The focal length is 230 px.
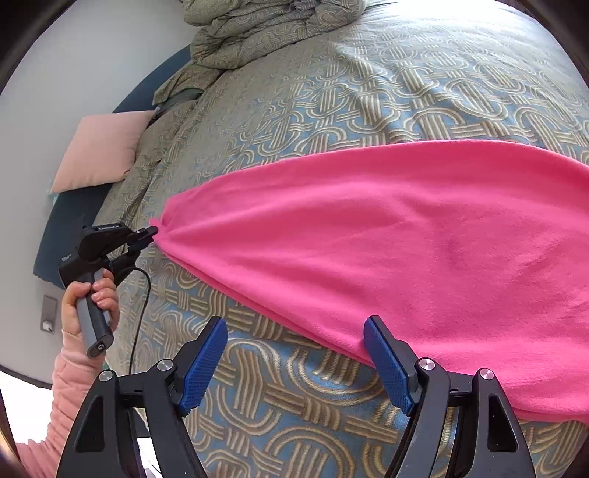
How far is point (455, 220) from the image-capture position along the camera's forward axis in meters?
0.12

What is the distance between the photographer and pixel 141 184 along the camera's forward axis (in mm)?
506

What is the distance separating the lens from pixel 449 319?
4.10 inches

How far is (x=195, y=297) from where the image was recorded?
0.22 metres

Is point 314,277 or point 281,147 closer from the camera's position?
point 314,277

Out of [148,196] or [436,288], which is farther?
[148,196]

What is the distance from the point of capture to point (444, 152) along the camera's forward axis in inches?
5.16

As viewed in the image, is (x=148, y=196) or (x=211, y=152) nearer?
(x=211, y=152)

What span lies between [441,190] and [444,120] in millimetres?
96

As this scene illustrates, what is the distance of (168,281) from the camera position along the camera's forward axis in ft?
0.86

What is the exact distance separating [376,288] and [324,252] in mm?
46

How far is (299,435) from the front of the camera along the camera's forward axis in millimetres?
121

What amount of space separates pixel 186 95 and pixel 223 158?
676 mm

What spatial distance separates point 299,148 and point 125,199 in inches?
21.18

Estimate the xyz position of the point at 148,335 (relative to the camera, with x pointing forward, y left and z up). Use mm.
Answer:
(254, 206, -110)

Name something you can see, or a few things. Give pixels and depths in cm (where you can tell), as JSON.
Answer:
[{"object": "pink pillow", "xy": [99, 146]}, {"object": "pink pants", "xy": [387, 253], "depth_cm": 13.7}, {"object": "patterned bedspread", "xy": [331, 99], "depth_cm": 25.2}]

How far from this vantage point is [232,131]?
1.183 feet

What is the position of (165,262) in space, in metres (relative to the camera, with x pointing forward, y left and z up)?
(0.293, 0.191, -0.008)
